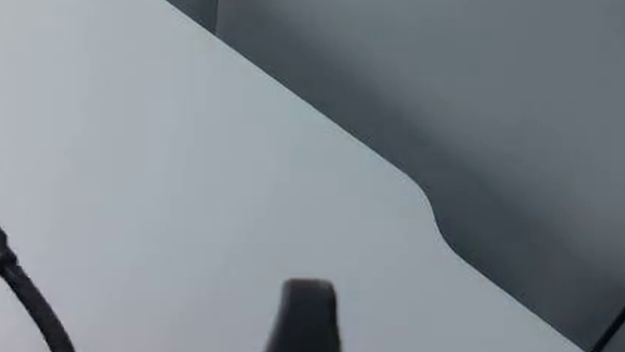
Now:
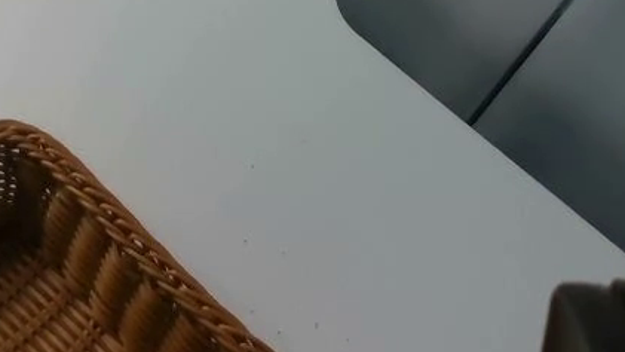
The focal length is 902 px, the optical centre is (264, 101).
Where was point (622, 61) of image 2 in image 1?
out of view
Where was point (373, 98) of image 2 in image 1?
[487, 334]
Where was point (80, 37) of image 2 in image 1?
[170, 278]
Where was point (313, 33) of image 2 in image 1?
[415, 261]
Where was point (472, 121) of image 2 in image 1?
[596, 351]
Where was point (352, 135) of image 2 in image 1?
out of view
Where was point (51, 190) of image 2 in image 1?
out of view
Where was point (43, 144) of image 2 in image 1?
out of view
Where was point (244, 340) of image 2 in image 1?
out of view
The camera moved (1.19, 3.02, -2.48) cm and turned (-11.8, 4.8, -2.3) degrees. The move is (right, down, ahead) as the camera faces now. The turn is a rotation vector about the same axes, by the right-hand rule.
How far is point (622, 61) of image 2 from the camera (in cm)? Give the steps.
Same point in image 1: out of view, so can't triangulate
Estimated depth ≈ 56.0 cm
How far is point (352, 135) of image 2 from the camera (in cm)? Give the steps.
Same point in image 1: out of view, so can't triangulate
Estimated depth ≈ 58.4 cm
